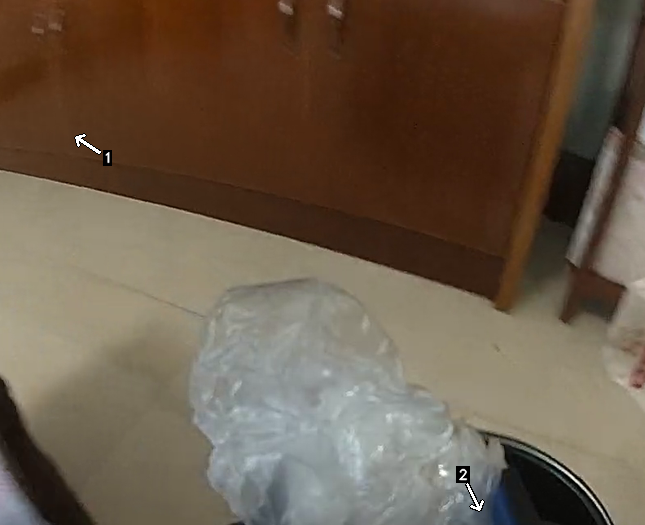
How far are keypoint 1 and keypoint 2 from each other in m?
approx. 1.373 m
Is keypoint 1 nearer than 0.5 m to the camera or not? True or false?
false
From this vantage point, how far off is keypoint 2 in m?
approx. 0.096 m
